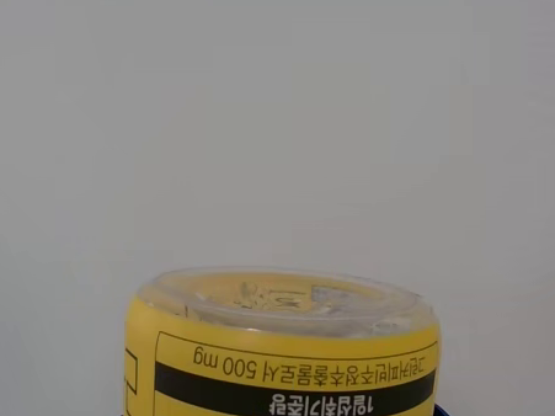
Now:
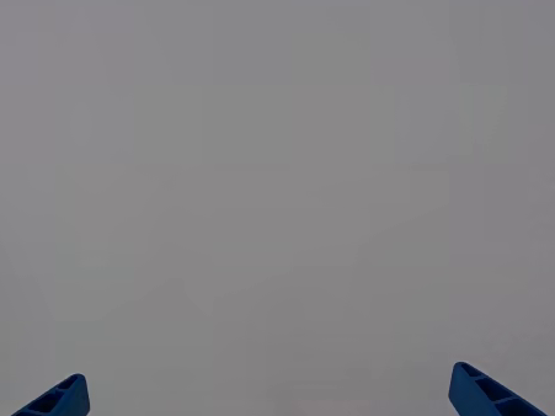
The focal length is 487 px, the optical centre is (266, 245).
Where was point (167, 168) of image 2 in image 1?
[134, 199]
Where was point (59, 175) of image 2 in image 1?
[47, 211]
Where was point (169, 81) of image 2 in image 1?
[124, 124]
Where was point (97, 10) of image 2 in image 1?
[53, 64]
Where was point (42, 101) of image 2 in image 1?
[21, 148]
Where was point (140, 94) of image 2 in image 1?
[102, 137]
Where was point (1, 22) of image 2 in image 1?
out of view
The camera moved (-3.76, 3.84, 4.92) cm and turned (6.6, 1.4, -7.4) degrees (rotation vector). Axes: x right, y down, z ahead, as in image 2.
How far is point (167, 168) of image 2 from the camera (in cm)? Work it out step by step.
Same point in image 1: (134, 199)
Lens distortion: small
With the camera's turn undone = (134, 199) rotated by (-6.6, -1.4, 7.4) degrees = (125, 238)
Parallax in y = 238 − 168 = 70 px
Pixels from centre = 238 − 245 = -7 px
Depth = (focal length × move down − pixels from centre × move ahead) ÷ parallax = (487 × 3.84 − (-7) × 4.92) ÷ 70 = (1870.08 − (-34.44)) ÷ 70 = 1904.52 ÷ 70 = 27.2 cm
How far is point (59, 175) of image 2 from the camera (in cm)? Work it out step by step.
Same point in image 1: (47, 211)
Lens distortion: small
With the camera's turn undone = (47, 211) rotated by (-6.6, -1.4, 7.4) degrees = (36, 238)
Parallax in y = 238 − 175 = 63 px
Pixels from centre = 238 − 245 = -7 px
Depth = (focal length × move down − pixels from centre × move ahead) ÷ parallax = (487 × 3.84 − (-7) × 4.92) ÷ 63 = (1870.08 − (-34.44)) ÷ 63 = 1904.52 ÷ 63 = 30.2 cm
